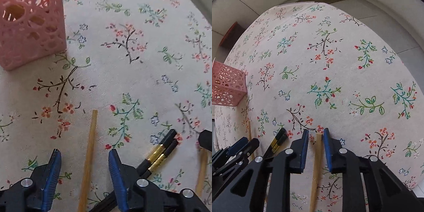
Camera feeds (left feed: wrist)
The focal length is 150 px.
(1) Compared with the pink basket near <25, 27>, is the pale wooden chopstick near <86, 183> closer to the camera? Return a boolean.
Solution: false
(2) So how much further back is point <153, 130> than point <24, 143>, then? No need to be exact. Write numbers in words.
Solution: twenty-four millimetres
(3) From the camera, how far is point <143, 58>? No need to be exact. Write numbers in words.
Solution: one hundred sixty-one millimetres
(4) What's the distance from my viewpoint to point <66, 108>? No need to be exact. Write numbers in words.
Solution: one hundred thirty-four millimetres
